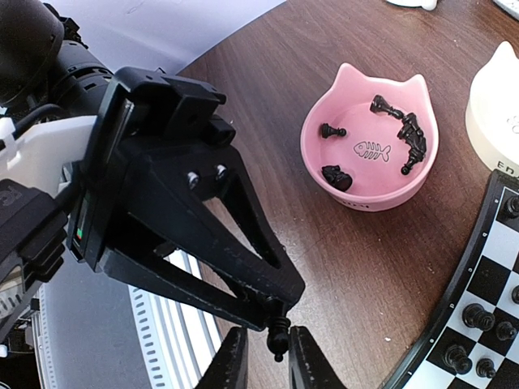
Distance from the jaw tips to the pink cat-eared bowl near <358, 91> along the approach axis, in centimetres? 21.4 centimeters
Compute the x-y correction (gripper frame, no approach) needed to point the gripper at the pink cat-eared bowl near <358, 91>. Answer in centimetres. right: 9.3 centimeters, up: 7.8 centimeters
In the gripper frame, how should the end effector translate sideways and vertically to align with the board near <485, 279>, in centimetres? right: 17.4 centimeters, down: 4.1 centimeters
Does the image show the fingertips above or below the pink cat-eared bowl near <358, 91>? below
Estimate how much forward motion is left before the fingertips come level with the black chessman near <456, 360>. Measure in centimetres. 1.2 centimeters
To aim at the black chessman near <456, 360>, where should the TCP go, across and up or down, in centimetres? right: 13.1 centimeters, down: 7.1 centimeters
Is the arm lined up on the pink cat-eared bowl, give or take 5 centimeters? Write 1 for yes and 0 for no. 0
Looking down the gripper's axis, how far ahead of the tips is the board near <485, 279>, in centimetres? 5.8 centimeters
